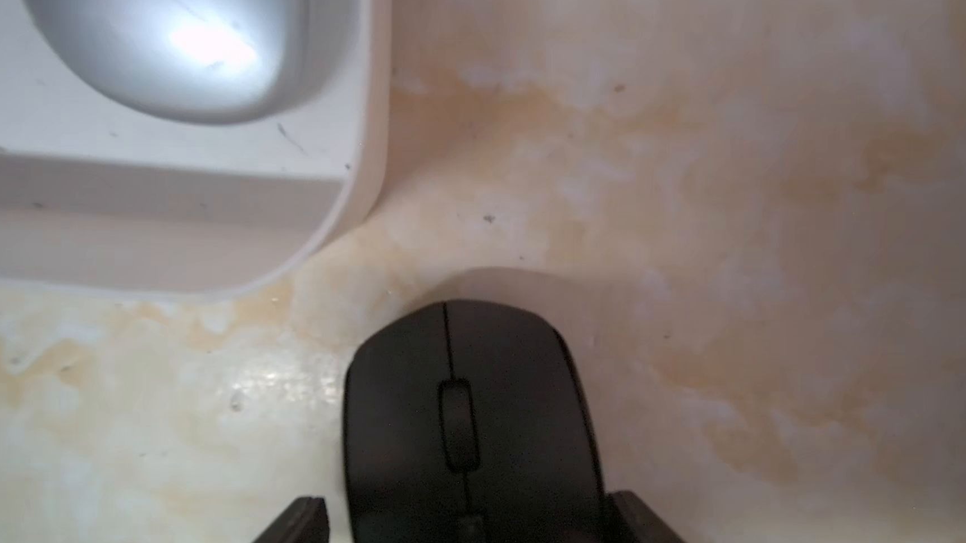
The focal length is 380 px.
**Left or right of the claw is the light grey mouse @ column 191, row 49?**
left

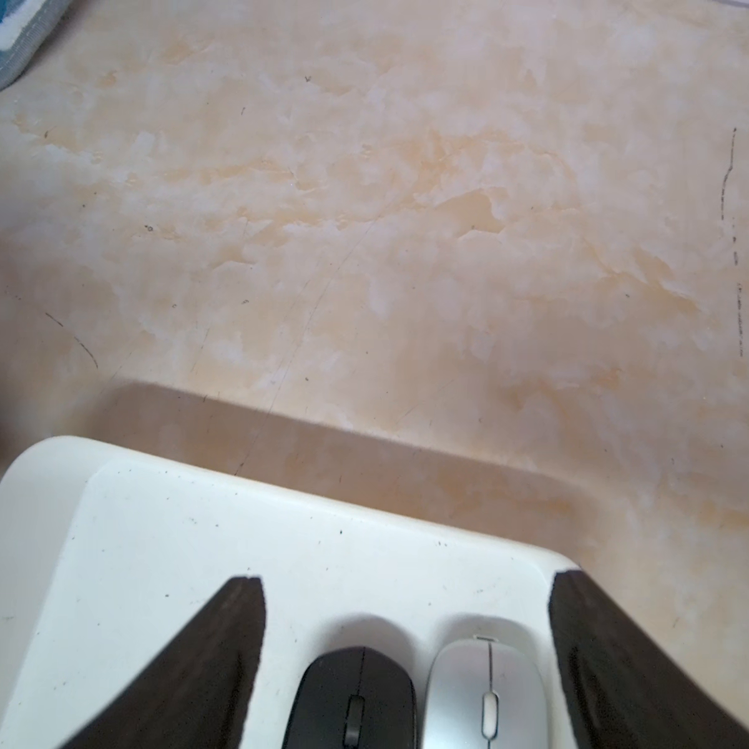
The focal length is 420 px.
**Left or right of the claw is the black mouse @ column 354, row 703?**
left

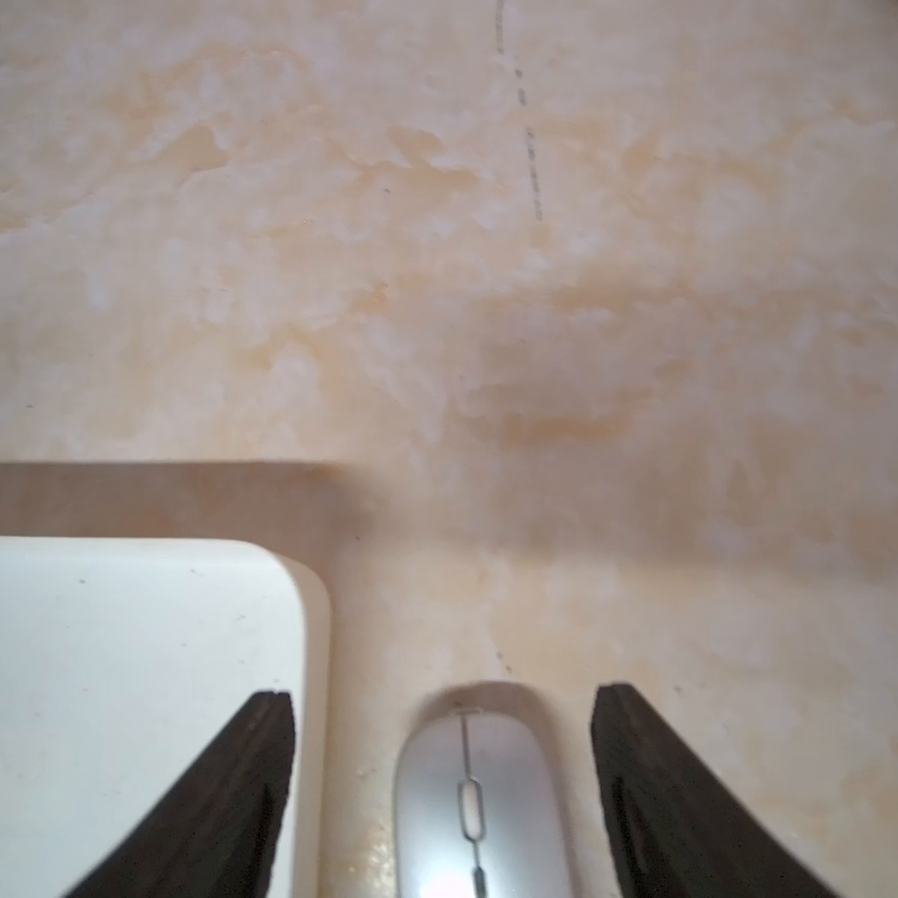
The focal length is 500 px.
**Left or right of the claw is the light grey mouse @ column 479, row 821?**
right

